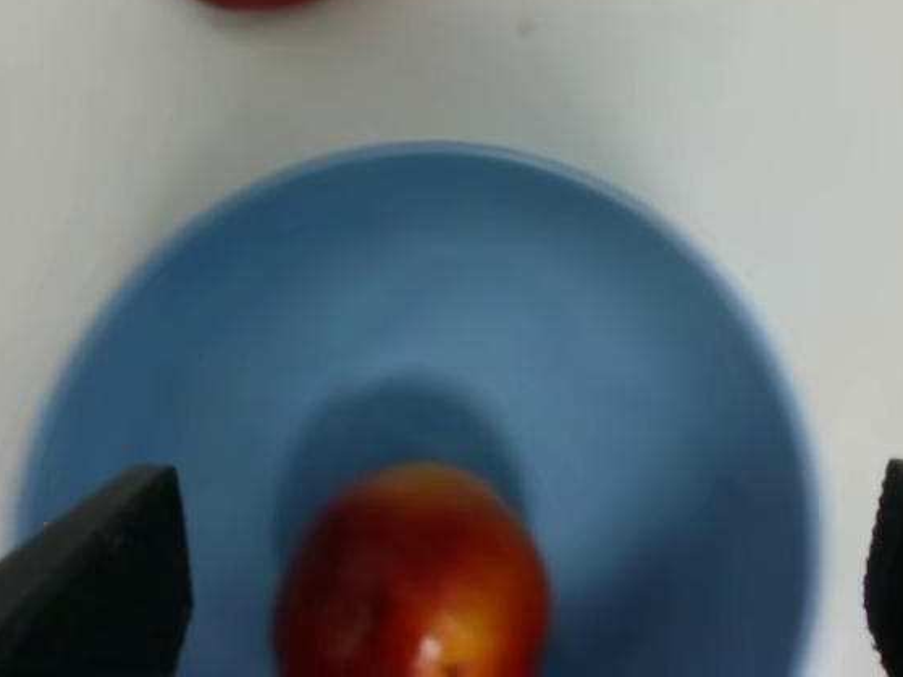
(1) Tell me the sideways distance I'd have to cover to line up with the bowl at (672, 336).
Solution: Seen from the wrist camera, the bowl at (672, 336) is offset from the fingertips by 48 mm right.
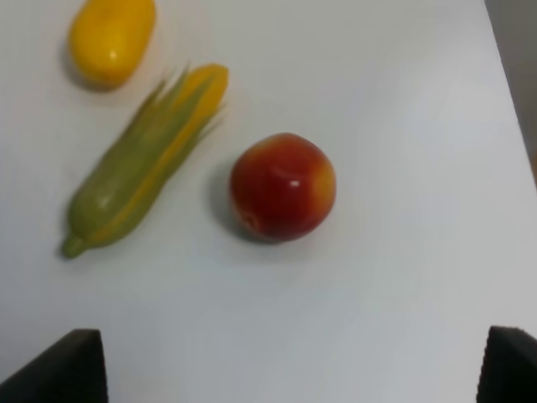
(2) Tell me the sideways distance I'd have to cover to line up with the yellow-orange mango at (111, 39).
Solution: Seen from the wrist camera, the yellow-orange mango at (111, 39) is offset from the fingertips by 127 mm left.
